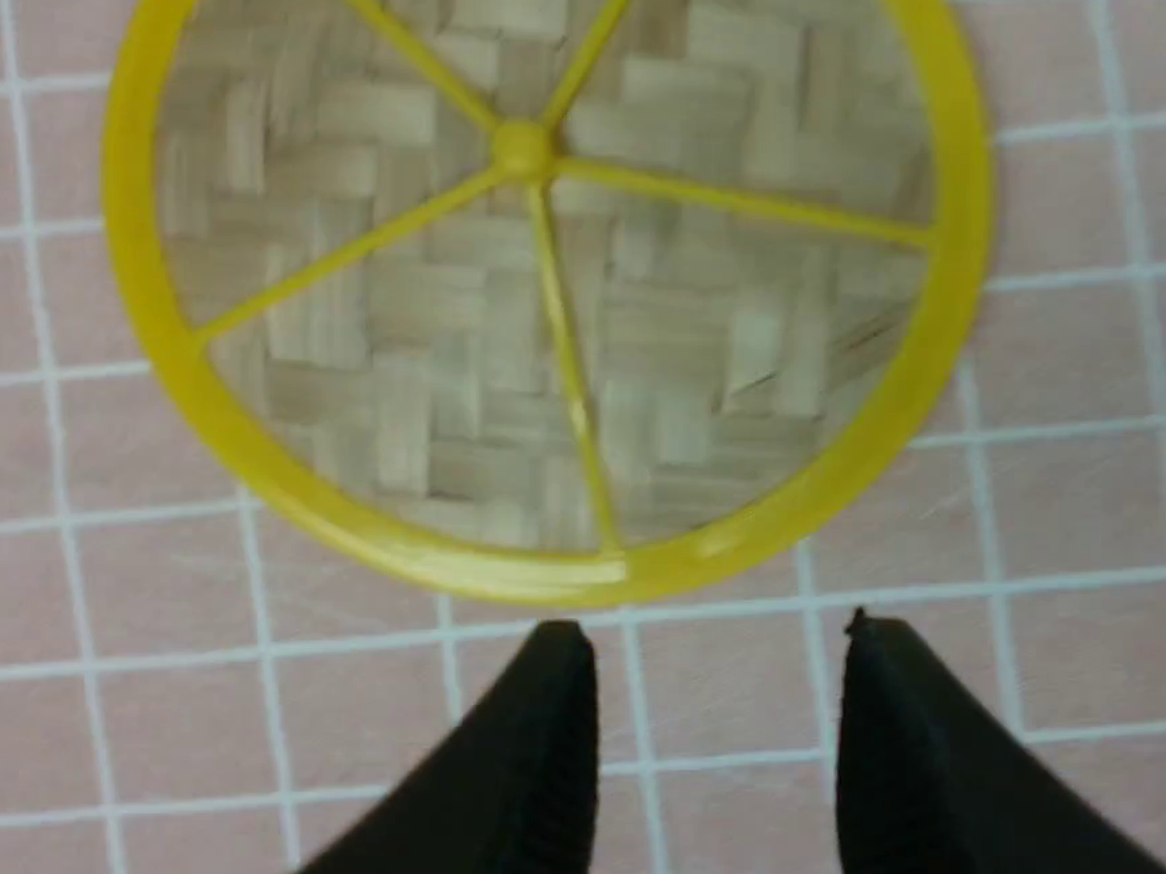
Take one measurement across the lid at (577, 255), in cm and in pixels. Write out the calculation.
Real size ≈ 21.3 cm
Edge pixels: (111, 255), (988, 255)
Size in pixels = 988 - 111 = 877 px
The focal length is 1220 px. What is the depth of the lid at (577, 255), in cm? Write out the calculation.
Depth = focal length * real size / size in pixels = 1220 * 21.3 / 877 = 29.6 cm
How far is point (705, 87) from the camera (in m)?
0.285
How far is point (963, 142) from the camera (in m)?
0.294
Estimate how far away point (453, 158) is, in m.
0.281
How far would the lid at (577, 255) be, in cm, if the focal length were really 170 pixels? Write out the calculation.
Depth = focal length * real size / size in pixels = 170 * 21.3 / 877 = 4.1 cm
